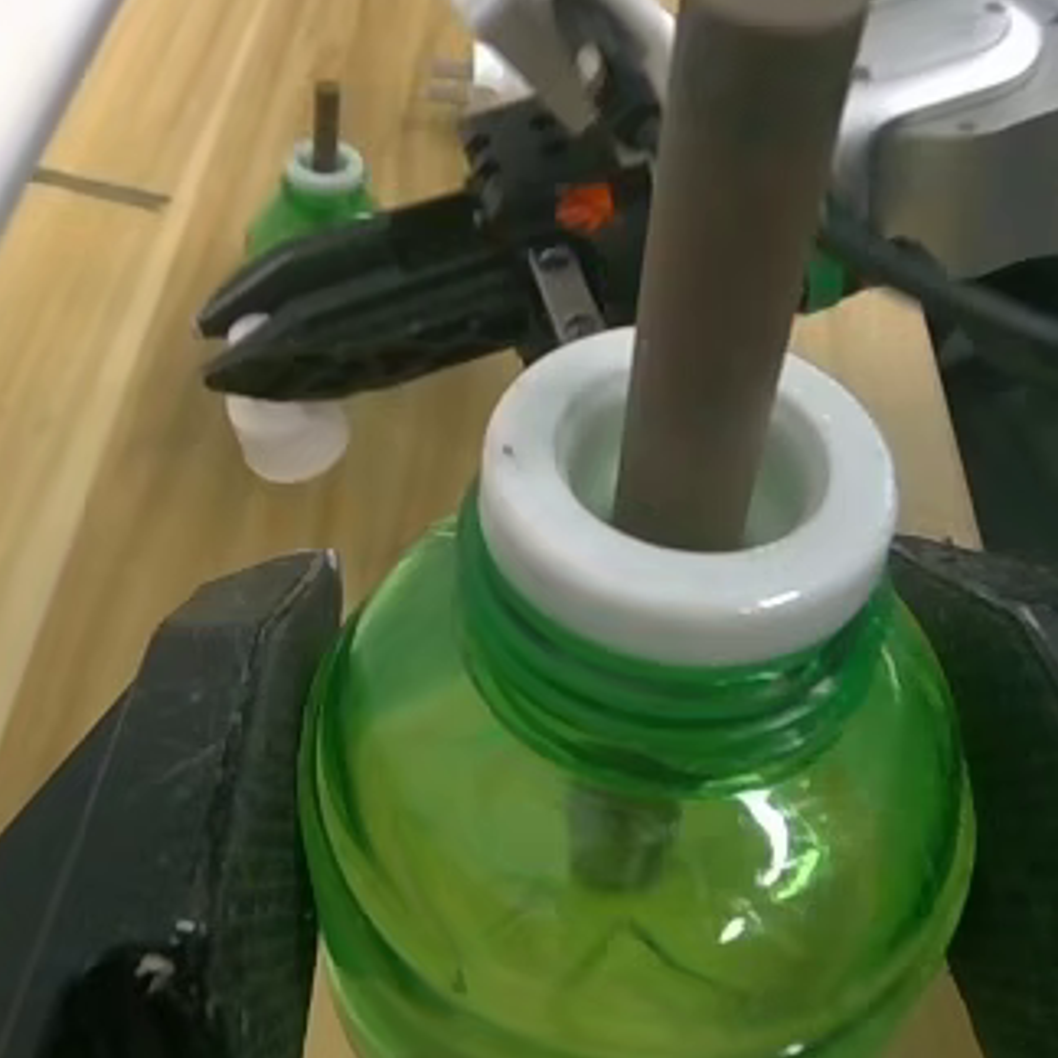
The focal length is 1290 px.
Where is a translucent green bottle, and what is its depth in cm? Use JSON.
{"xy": [638, 814], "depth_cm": 7.0}
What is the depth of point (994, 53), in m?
0.270
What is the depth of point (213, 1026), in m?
0.061
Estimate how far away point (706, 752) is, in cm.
6.8
